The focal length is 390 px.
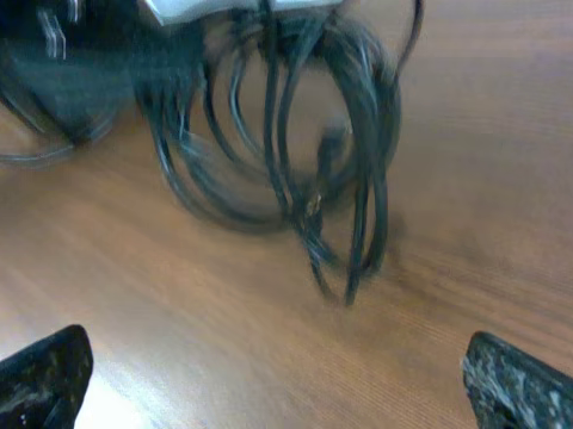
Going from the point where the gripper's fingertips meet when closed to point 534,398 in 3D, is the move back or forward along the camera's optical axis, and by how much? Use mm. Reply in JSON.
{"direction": "back", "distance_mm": 23}

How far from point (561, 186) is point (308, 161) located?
227mm

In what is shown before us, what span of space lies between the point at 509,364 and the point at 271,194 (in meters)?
0.345

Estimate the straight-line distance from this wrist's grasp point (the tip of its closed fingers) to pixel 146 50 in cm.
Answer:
14.8

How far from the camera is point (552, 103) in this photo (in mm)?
338

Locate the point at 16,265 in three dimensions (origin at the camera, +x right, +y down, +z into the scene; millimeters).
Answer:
(-386, 72, 542)

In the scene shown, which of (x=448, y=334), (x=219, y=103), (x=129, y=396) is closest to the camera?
(x=448, y=334)

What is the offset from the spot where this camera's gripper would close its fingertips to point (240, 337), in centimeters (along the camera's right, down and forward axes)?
(-3.7, 7.0, 23.3)

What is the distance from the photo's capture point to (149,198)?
503 mm

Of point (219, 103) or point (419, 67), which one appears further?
point (219, 103)

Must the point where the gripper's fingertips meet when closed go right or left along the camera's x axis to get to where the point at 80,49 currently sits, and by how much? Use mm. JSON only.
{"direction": "left", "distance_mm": 88}

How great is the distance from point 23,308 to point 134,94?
43.1cm

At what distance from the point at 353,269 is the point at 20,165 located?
2.445 feet

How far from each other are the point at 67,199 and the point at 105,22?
49.4 cm

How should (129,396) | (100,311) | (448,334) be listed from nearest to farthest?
(448,334)
(129,396)
(100,311)

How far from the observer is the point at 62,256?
20.02 inches

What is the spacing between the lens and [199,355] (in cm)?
33.4

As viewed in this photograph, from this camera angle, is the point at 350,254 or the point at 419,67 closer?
the point at 350,254

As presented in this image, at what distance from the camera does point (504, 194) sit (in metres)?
0.306

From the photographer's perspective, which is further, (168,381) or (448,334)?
(168,381)

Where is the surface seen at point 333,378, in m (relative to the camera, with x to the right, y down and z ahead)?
(0.034, 0.118, 0.278)

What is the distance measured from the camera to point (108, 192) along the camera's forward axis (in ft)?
1.819

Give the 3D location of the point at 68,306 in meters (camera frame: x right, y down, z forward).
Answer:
(-0.252, 0.107, 0.442)

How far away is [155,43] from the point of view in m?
0.176

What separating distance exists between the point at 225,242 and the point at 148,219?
0.133m

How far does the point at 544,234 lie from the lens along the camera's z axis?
0.906ft

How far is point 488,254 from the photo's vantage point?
28.4 centimetres
